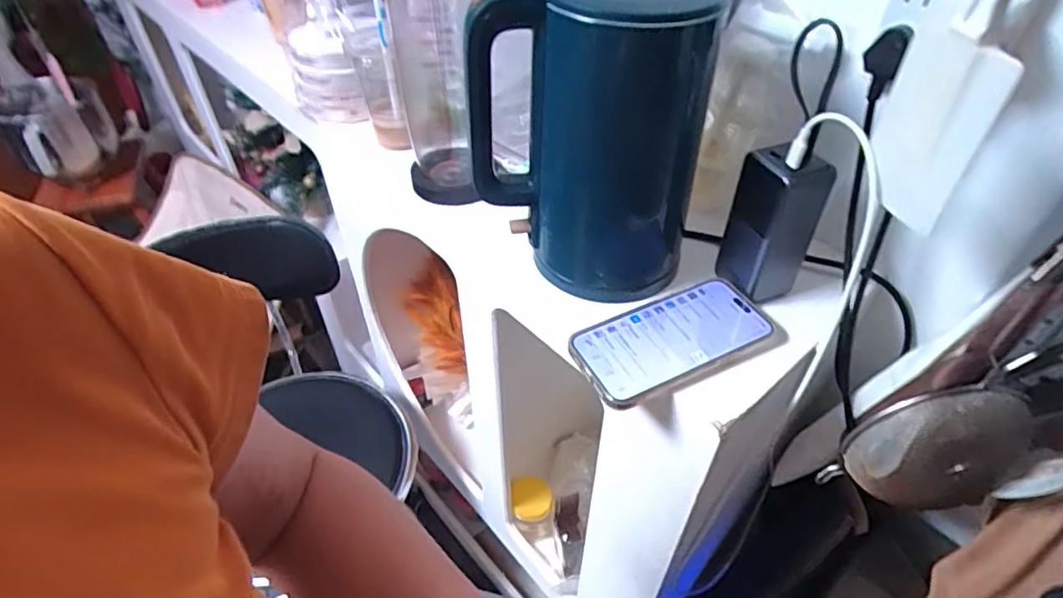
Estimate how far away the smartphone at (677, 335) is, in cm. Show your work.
Edge pixels: (588, 380), (761, 309)
Actual span parallel to the image plane ≈ 15.2 cm
Span in pixels = √((761 − 588)² + (380 − 309)²) = 187 px
Focal length ≈ 580 px
Distance from the camera = focal length × actual span ÷ span in pixels = 580 × 15.2 ÷ 187 = 47.1 cm
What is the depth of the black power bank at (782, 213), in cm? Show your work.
Edge pixels: (814, 156), (755, 303)
Actual span parallel to the image plane ≈ 13.2 cm
Span in pixels = √((814 − 755)² + (303 − 156)²) = 158 px
Distance from the camera = focal length × actual span ÷ span in pixels = 580 × 13.2 ÷ 158 = 48.5 cm
